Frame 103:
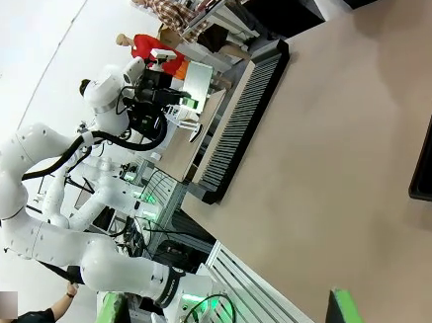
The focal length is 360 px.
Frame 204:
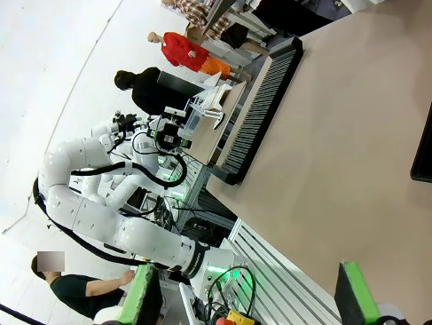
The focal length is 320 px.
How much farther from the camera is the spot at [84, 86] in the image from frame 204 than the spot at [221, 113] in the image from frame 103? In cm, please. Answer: 256.9 cm
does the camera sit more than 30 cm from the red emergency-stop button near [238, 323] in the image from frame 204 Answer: Yes
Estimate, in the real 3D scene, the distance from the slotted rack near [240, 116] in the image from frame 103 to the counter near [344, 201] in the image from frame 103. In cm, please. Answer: 54.9 cm
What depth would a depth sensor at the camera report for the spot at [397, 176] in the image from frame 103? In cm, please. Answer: 41.8 cm
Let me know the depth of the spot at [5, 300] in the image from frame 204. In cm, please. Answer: 274.9 cm
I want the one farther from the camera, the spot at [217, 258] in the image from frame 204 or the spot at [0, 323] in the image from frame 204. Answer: The spot at [0, 323] in the image from frame 204
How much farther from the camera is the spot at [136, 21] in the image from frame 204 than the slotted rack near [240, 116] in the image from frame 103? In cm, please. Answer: 350.5 cm
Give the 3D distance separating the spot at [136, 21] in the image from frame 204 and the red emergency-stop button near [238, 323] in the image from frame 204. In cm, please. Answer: 472.4 cm
